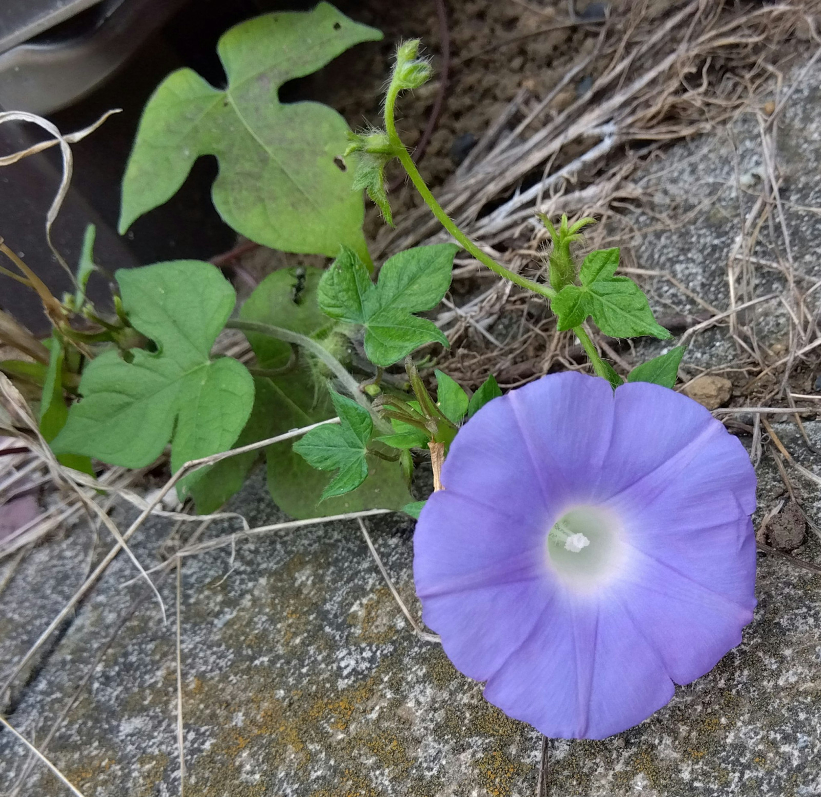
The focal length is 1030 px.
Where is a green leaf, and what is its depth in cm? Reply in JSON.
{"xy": [257, 138], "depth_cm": 24.9}
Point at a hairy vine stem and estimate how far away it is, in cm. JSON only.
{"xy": [469, 243], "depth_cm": 19.3}
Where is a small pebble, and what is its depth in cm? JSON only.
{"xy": [709, 391], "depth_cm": 21.1}
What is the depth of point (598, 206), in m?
0.258
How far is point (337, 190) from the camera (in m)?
0.240
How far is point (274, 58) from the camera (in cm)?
25.3
